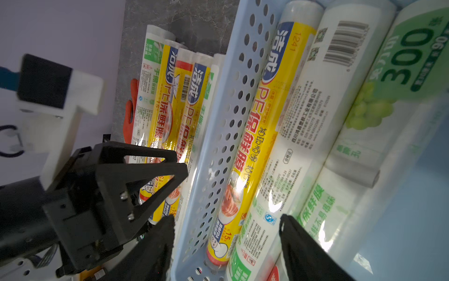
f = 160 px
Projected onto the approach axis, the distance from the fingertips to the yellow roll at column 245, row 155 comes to 89 mm.
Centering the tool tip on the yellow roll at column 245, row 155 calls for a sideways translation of 18 mm to the right.
